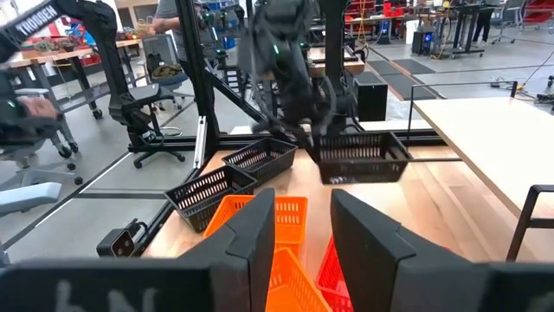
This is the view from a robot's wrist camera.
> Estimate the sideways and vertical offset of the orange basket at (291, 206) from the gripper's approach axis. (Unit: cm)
1.5 cm right and 20.3 cm down.
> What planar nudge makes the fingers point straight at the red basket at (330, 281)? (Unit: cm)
5.8 cm right and 21.8 cm down.
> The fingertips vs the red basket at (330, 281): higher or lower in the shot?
Higher.
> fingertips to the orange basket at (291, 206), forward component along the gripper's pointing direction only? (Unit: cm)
33.5 cm.
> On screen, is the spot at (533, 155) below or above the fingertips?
Above.
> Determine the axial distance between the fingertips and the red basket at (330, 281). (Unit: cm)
17.8 cm.
